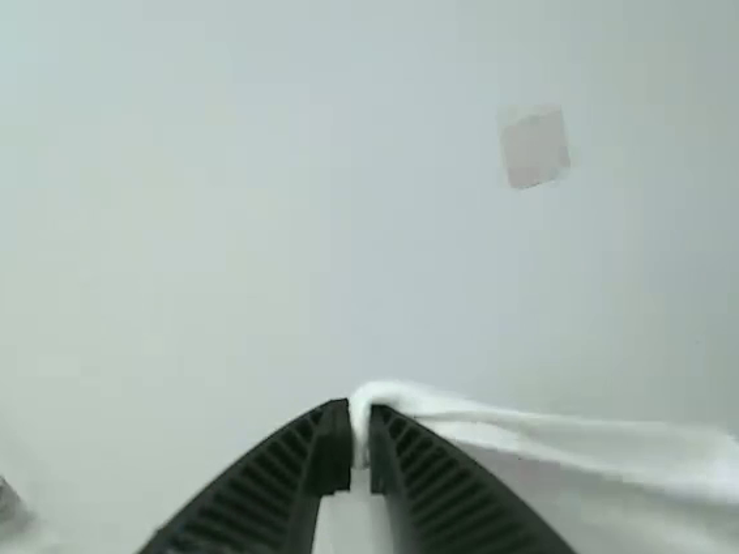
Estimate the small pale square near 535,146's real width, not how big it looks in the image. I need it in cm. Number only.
5.6
